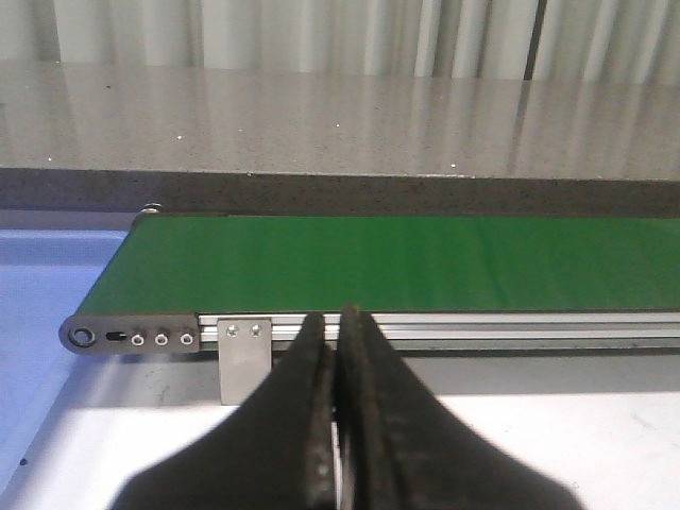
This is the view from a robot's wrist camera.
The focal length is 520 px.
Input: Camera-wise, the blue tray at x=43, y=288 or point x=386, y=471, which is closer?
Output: point x=386, y=471
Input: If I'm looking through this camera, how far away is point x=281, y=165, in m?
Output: roughly 0.514 m
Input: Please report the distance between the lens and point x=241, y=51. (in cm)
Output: roughly 106.4 cm
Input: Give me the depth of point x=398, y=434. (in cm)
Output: roughly 7.0 cm
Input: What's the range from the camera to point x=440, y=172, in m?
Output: roughly 0.513 m
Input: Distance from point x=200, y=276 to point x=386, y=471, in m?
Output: roughly 0.319 m
